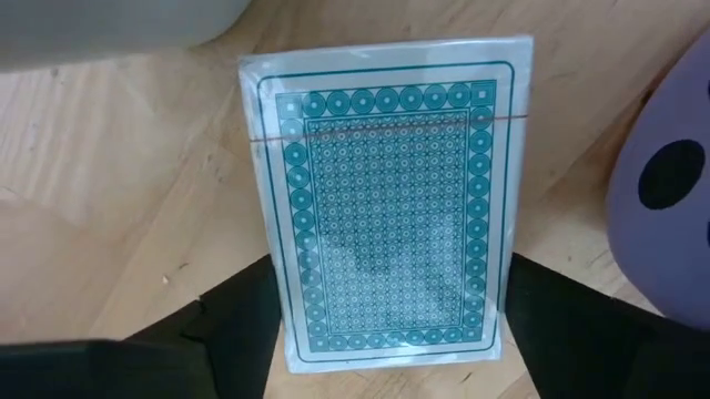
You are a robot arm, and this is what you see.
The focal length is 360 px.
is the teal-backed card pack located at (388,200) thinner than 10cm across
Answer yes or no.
Yes.
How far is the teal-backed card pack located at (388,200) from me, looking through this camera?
Looks like 8.3cm.
